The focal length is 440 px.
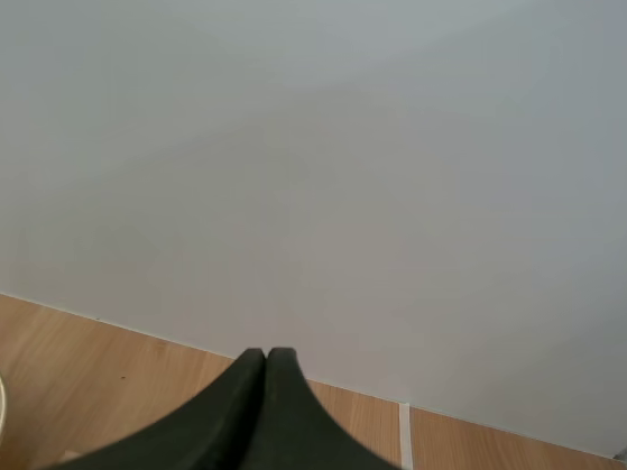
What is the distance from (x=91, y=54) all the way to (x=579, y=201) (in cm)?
38.3

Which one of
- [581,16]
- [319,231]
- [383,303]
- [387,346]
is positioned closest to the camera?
[581,16]

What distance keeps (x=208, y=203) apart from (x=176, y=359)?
186 millimetres

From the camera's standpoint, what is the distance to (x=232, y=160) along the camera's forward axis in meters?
0.351

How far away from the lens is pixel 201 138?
34.4 centimetres

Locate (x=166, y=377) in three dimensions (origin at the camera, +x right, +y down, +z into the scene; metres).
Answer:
(-0.149, 0.144, 0.436)

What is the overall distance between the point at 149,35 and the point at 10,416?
33.5cm

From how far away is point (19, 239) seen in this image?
1.395 ft

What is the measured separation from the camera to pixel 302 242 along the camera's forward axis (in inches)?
15.16

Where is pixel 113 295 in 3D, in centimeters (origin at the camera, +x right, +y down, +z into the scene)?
(-20.7, 6.3, 45.0)

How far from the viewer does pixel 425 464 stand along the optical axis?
0.427 metres

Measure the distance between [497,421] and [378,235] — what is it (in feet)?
0.931

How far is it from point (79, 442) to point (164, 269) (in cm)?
16.4

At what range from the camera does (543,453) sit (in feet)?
1.556

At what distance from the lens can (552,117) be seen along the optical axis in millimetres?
302

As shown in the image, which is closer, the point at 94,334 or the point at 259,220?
the point at 259,220

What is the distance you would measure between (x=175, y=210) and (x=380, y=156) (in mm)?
184

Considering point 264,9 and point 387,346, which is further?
point 387,346

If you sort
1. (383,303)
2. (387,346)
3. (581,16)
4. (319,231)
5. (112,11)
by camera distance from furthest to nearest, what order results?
1. (387,346)
2. (383,303)
3. (319,231)
4. (112,11)
5. (581,16)

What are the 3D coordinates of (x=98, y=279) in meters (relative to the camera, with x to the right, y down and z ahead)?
(-0.219, 0.046, 0.441)

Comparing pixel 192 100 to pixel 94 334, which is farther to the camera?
pixel 94 334

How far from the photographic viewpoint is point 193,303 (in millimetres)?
441

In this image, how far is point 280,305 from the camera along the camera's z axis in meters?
0.428
